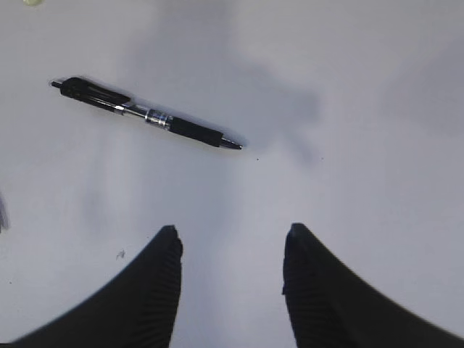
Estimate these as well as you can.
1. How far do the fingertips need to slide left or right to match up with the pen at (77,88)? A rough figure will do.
11 centimeters left.
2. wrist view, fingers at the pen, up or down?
Up.
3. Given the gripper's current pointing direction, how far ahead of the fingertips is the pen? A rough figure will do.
16 centimeters.
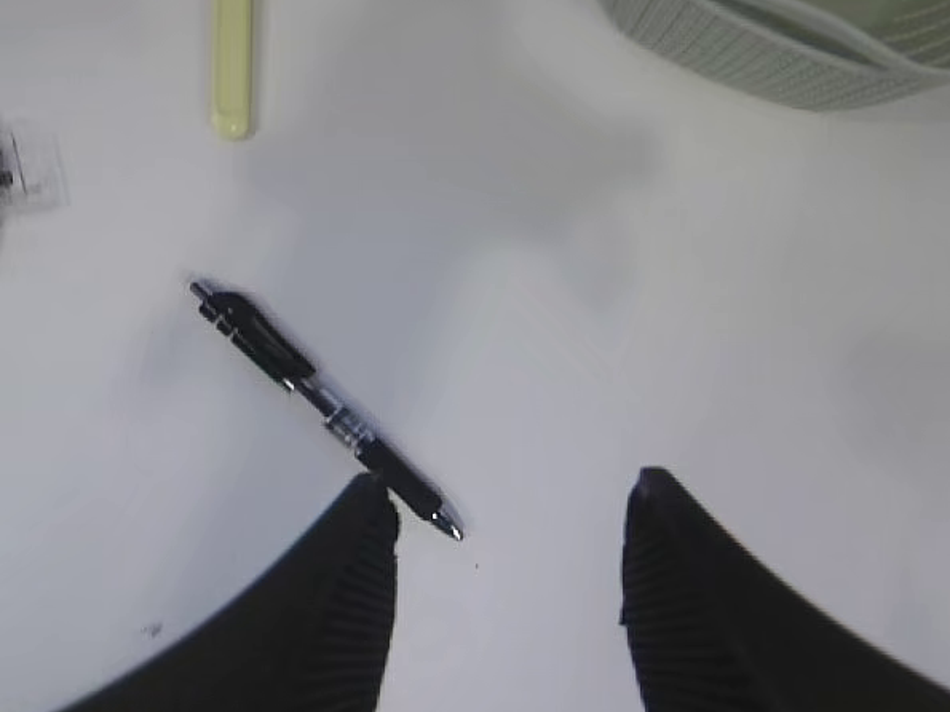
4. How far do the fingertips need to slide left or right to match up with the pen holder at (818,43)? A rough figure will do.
11 centimeters right.
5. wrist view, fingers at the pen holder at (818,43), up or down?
Up.
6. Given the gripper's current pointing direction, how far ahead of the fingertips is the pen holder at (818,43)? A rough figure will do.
19 centimeters.
